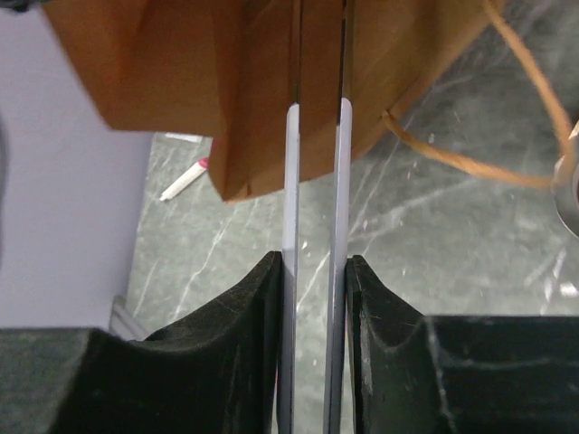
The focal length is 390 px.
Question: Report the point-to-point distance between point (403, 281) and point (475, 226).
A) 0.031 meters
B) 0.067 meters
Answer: B

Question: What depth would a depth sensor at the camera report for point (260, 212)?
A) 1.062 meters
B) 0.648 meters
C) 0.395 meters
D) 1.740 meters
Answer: C

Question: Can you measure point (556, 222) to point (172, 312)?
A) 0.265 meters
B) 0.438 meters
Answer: B

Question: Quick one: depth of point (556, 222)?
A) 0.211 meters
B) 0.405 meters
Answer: A

